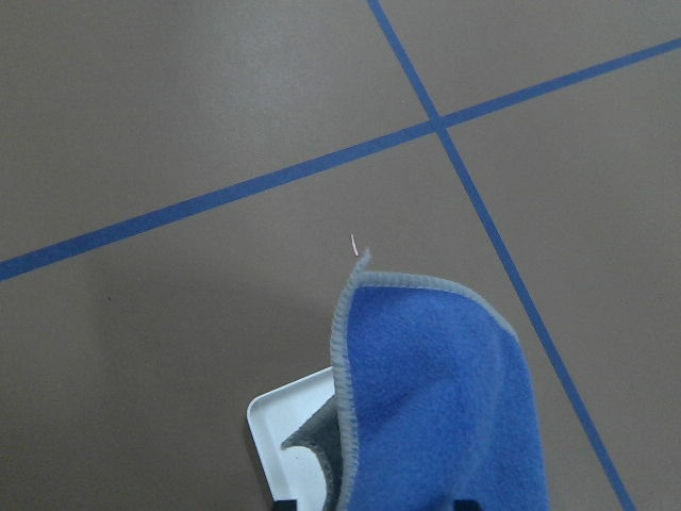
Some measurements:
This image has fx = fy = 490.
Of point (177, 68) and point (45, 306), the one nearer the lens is point (45, 306).
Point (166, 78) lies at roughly 12.8 inches from the camera.
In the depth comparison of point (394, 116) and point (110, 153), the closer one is point (110, 153).
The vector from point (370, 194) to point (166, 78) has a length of 6.2 inches.
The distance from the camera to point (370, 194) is 14.0 inches.
